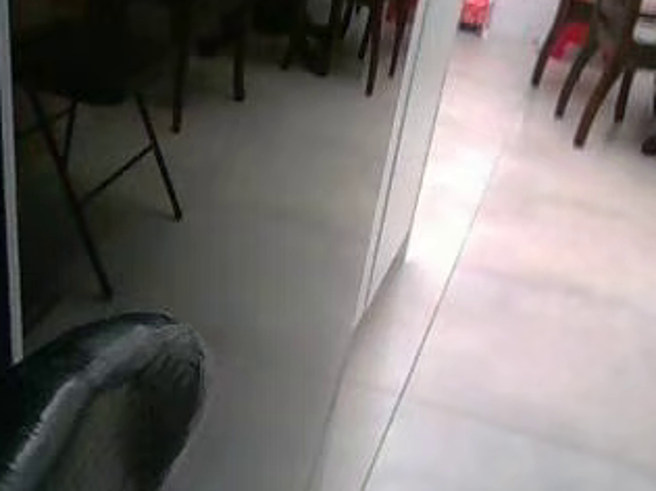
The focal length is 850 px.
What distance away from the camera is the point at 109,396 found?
0.256 ft

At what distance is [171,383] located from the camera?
0.09 m

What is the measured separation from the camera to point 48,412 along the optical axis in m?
0.07

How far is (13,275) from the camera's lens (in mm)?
154

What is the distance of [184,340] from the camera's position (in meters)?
0.10

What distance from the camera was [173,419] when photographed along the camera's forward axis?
96mm
